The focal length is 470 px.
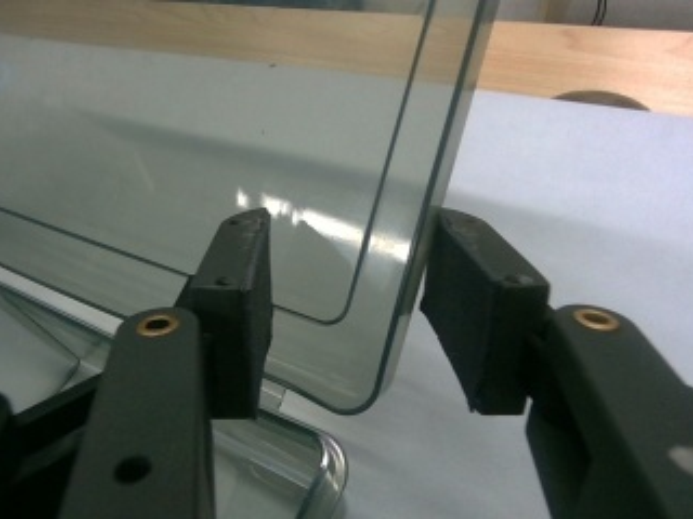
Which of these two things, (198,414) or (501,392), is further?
(501,392)

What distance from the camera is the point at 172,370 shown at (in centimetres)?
6.2

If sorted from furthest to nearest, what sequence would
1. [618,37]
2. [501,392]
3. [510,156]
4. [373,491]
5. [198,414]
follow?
1. [618,37]
2. [510,156]
3. [373,491]
4. [501,392]
5. [198,414]

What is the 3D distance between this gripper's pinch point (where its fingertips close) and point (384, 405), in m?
0.04

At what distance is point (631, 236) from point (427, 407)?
87 mm

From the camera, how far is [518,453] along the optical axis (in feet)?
0.39

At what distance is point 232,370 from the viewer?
77 mm

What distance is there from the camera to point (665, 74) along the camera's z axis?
0.24 meters

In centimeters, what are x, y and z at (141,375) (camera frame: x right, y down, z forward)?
(-2.7, 1.5, 6.0)

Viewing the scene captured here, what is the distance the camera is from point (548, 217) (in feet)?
0.53

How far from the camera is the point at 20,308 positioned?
0.12 metres

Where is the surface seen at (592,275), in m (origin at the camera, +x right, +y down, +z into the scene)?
(0.074, 0.005, 0.147)

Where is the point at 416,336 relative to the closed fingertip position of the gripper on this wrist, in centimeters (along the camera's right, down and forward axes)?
(1.8, 1.5, 2.1)

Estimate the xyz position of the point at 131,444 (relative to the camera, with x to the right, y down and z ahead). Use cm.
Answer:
(-2.3, 2.0, 5.0)

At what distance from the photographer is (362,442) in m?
0.12

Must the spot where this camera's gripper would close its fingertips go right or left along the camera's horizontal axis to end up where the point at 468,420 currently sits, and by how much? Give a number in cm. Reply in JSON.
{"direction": "right", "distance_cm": 3.0}

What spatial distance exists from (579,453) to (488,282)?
2.7cm

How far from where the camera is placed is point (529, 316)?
77 millimetres

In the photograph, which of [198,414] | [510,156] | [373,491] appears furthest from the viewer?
[510,156]

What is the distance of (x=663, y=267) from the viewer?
14.6 cm

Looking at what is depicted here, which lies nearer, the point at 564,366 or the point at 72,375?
the point at 564,366

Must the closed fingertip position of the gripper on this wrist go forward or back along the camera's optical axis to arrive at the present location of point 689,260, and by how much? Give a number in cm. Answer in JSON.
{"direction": "forward", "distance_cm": 3.3}

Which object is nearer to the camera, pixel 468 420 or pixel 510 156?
pixel 468 420

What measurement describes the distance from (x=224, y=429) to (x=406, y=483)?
0.161ft

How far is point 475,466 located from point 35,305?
0.384ft

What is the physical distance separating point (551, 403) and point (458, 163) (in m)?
0.13

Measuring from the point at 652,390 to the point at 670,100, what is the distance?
217 mm
